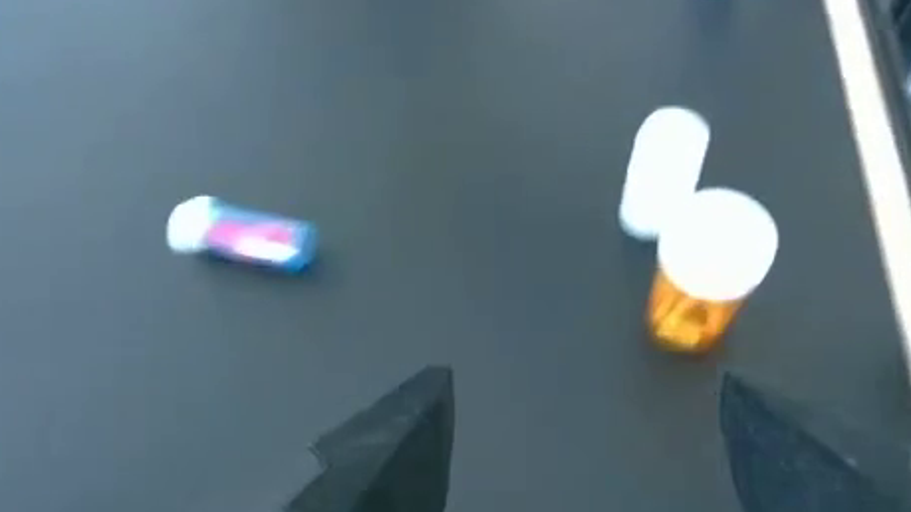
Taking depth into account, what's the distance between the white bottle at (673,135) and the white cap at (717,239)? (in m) around 0.061 metres
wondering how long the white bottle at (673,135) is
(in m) around 0.070 metres
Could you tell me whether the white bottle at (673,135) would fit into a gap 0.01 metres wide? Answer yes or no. no
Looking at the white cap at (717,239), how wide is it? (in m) around 0.044 metres
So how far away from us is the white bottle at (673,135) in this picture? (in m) around 0.295 metres
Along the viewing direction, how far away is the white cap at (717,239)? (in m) around 0.260 metres
